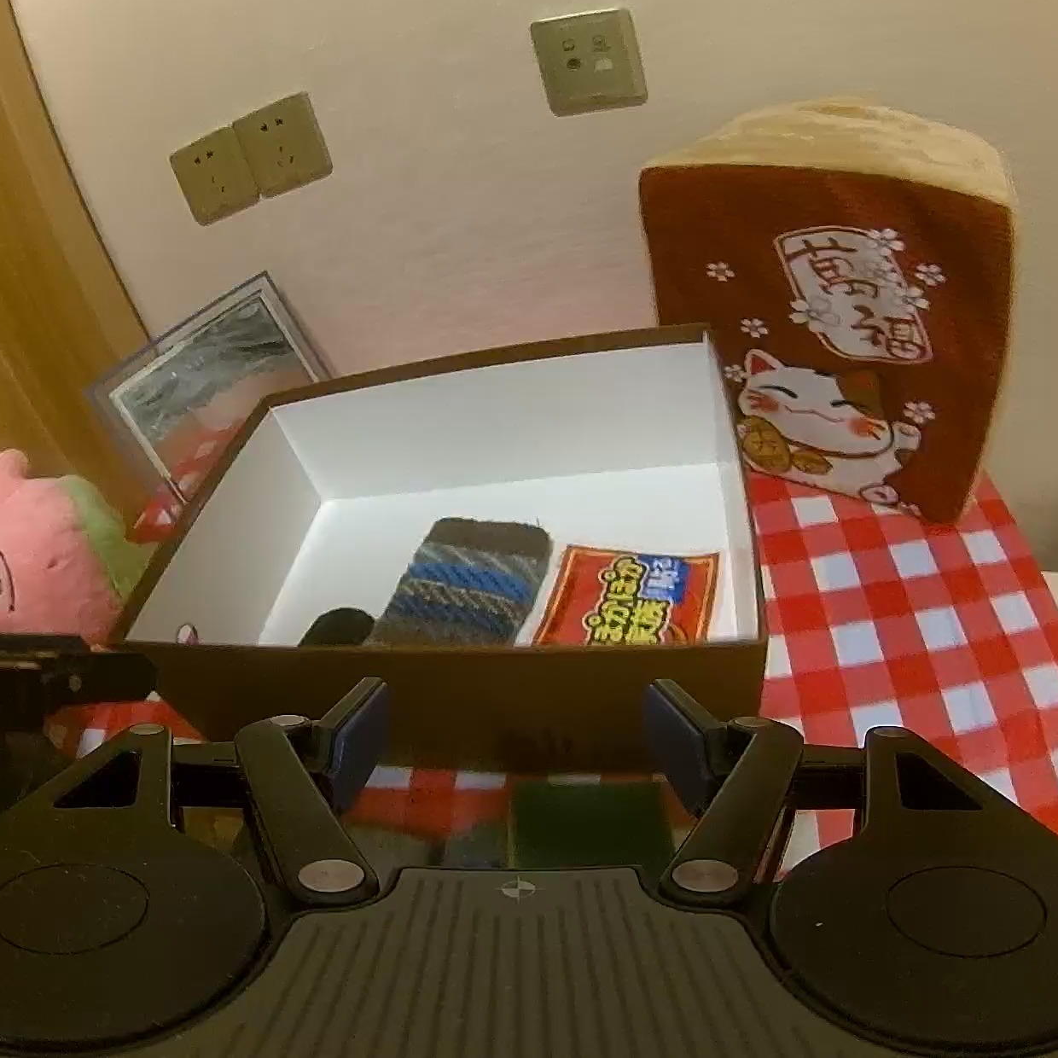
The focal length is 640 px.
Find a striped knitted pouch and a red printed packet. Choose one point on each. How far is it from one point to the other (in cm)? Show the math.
Striped knitted pouch: pixel (472, 585), depth ~ 40.5 cm
Red printed packet: pixel (629, 596), depth ~ 38.8 cm
Gap across the image ~ 9.7 cm
Depth gap = 40.5 - 38.8 = 1.7 cm
Distance = sqrt(gap across the image**2 + depth gap**2) = sqrt(9.7**2 + 1.7**2) = 9.8 cm
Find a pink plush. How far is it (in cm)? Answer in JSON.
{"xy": [33, 555], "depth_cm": 39.1}
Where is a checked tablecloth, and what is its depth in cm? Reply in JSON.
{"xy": [927, 631], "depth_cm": 31.4}
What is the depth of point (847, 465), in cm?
38.2
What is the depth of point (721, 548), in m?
0.400
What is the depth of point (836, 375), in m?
0.346
